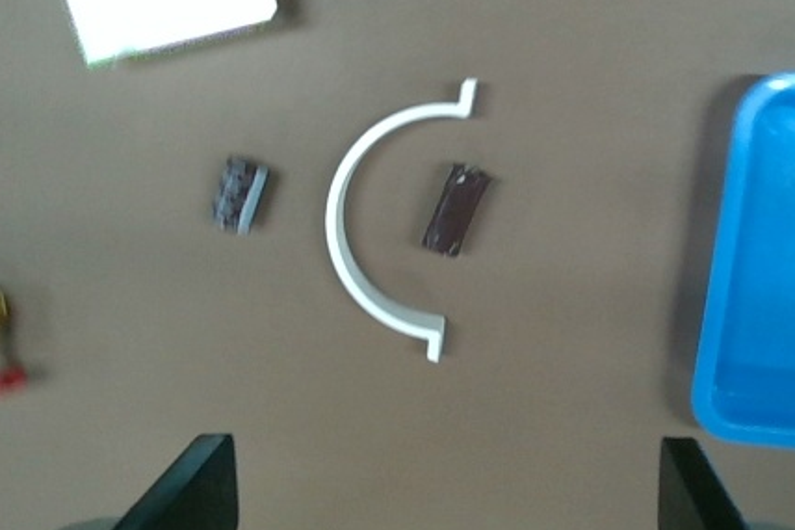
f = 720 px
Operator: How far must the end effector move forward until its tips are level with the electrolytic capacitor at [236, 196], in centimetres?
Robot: 33.2 centimetres
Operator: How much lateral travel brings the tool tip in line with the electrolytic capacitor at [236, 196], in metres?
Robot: left: 0.165 metres
